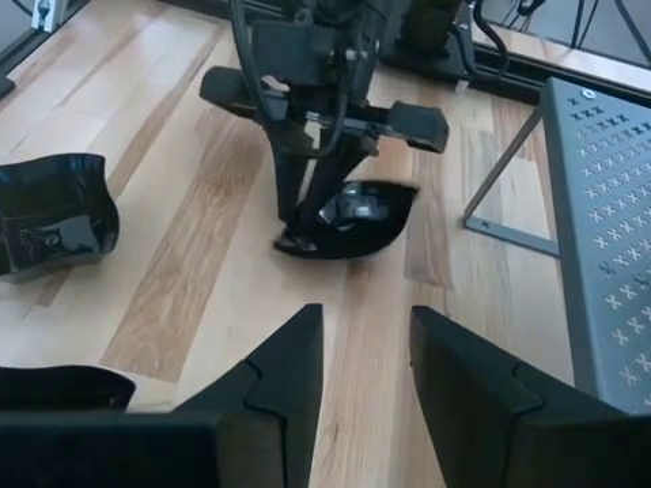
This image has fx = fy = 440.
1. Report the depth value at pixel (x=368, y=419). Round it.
27 cm
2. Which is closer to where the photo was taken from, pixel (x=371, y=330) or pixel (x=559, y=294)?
Pixel (x=371, y=330)
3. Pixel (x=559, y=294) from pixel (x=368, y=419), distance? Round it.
20 cm
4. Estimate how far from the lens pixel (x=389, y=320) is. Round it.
31 cm
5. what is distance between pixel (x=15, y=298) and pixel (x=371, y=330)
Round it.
23 cm
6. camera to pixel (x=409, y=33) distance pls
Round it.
49 cm
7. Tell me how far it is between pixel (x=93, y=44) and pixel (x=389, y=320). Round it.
40 cm
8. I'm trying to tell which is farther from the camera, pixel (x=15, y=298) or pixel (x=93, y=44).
Pixel (x=93, y=44)
